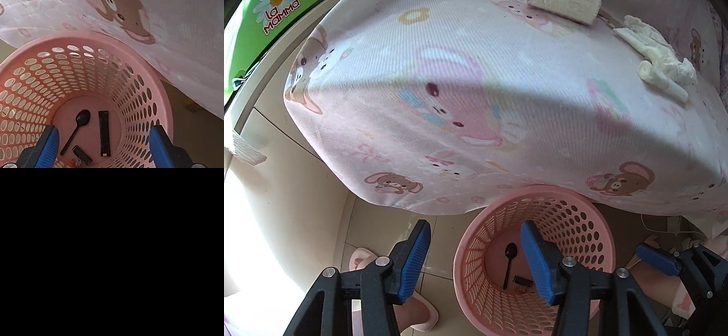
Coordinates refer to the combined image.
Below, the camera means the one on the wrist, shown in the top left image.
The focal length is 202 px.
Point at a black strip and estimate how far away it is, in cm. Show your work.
Position in the image: (103, 133)
Endpoints: (103, 110), (105, 155)
Size in the image = √((105 - 103)² + (155 - 110)²) = 45 px
True size ≈ 10.1 cm
Distance from the camera = focal length · true size / size in the image = 202 · 10.1 / 45 = 45.3 cm
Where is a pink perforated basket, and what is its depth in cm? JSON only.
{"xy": [26, 86], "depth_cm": 30.6}
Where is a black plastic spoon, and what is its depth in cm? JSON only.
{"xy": [80, 122], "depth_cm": 43.8}
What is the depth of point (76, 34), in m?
0.26
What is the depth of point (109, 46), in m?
0.26
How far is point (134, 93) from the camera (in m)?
0.31
